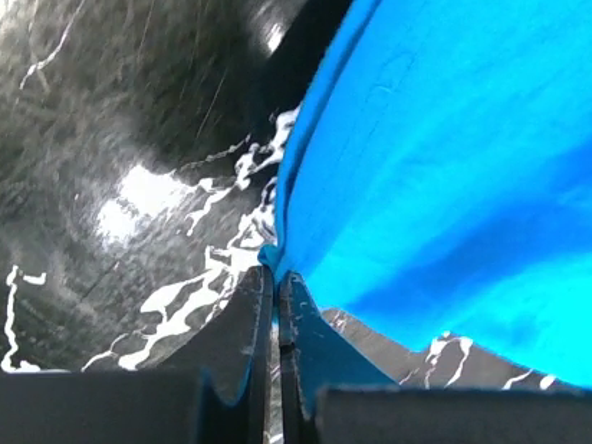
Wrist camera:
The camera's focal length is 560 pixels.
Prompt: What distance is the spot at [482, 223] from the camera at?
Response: 18.7 centimetres

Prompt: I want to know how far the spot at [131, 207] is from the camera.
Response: 16.9 centimetres

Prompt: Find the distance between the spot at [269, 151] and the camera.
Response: 16.7 centimetres

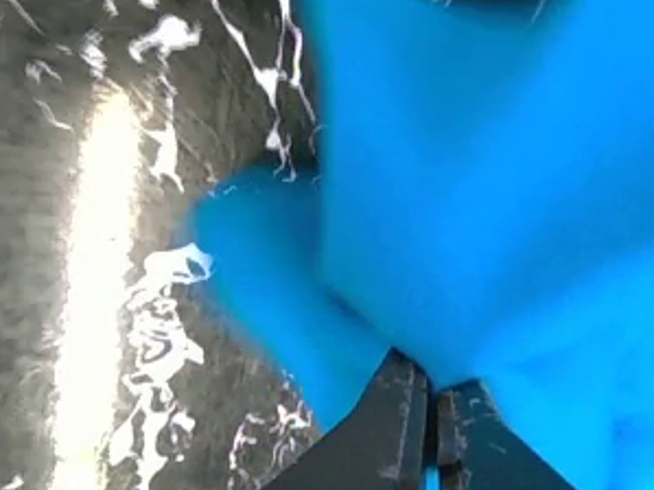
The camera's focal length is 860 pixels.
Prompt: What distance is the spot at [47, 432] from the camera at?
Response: 31.6 centimetres

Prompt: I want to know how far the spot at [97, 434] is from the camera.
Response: 31.7 centimetres

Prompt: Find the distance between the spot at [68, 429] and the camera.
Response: 31.6 centimetres

